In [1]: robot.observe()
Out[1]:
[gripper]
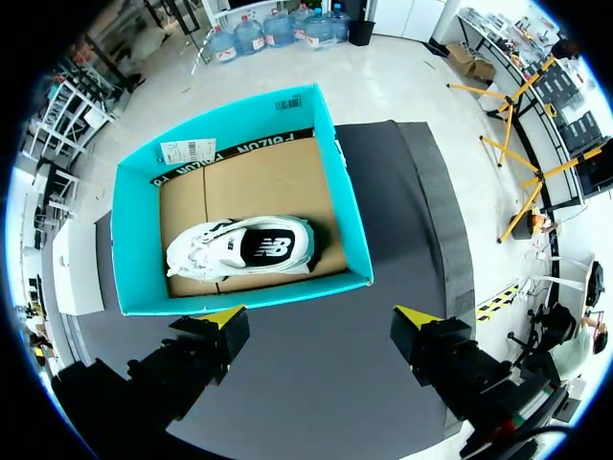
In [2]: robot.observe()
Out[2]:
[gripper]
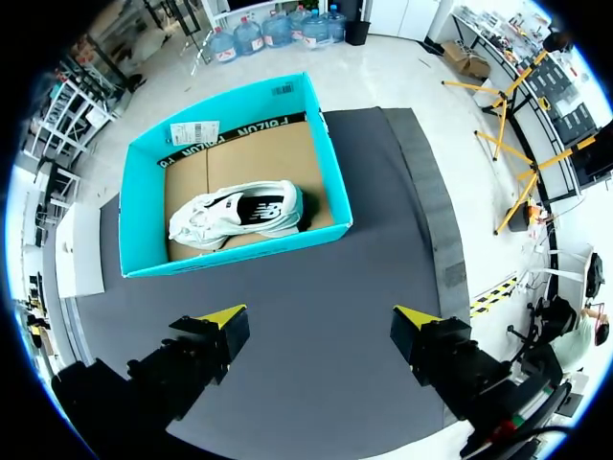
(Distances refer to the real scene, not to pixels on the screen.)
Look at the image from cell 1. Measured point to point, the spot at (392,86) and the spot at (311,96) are 1.632 m apart.
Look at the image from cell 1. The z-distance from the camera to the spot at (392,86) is 1.309 m.
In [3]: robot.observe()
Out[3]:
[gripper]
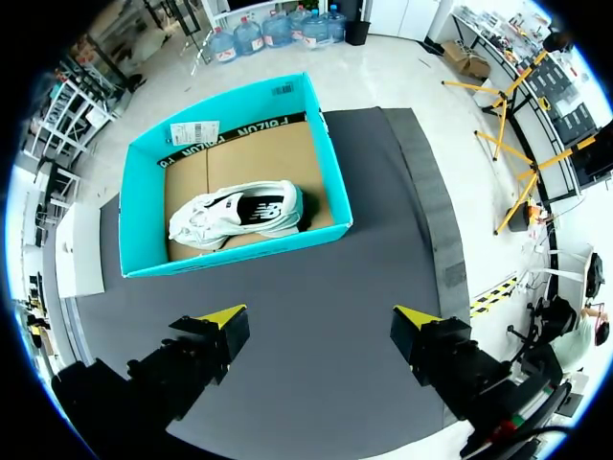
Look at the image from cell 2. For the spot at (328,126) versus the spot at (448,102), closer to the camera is the spot at (328,126).
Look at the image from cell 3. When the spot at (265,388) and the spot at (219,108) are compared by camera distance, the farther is the spot at (265,388).
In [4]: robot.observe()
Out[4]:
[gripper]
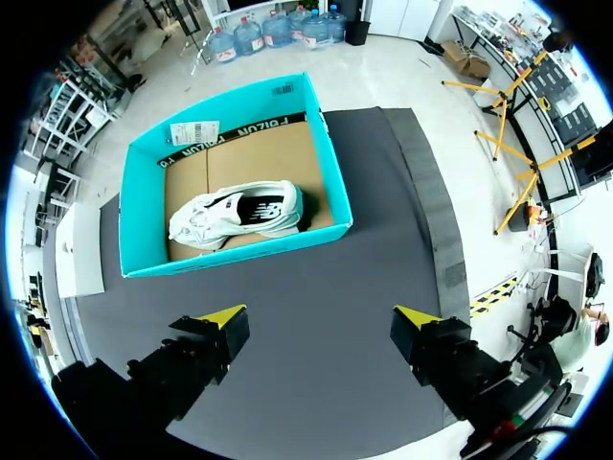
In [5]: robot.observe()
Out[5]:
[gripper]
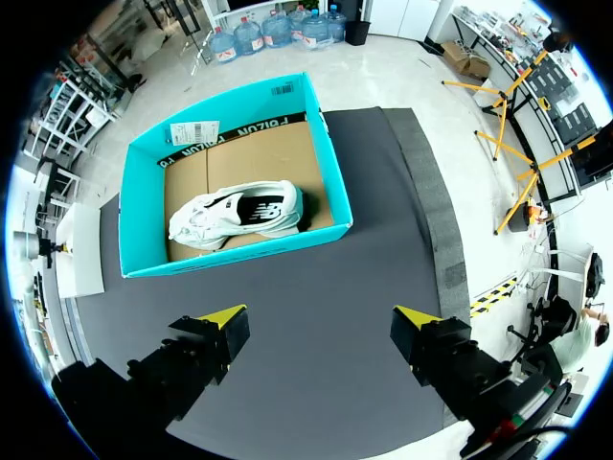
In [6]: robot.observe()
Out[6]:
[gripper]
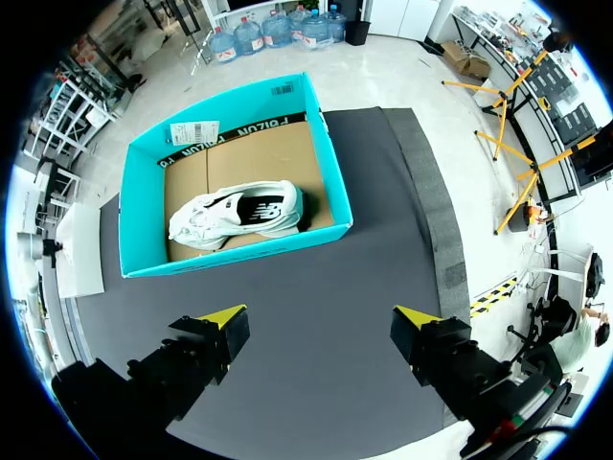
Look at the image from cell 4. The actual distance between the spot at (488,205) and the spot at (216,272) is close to 1.798 m.
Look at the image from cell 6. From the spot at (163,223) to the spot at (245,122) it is 0.305 m.
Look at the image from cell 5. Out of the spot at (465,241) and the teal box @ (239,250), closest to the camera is the teal box @ (239,250).
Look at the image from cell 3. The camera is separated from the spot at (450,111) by 1.309 m.
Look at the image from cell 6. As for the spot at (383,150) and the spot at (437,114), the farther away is the spot at (437,114).
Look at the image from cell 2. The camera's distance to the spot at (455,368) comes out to 0.045 m.
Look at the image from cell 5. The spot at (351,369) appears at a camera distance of 0.354 m.
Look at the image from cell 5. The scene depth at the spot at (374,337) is 0.362 m.
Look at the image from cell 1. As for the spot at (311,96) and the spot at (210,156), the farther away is the spot at (210,156).
